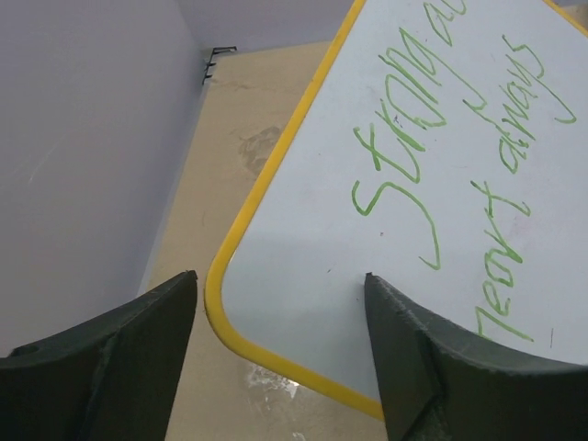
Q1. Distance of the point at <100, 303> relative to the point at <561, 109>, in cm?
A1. 42.2 centimeters.

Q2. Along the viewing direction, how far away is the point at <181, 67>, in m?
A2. 0.506 meters.

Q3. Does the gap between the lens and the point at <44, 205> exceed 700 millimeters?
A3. No.

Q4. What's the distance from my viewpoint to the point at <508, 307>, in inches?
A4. 6.9 inches.

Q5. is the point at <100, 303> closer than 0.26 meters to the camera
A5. No.

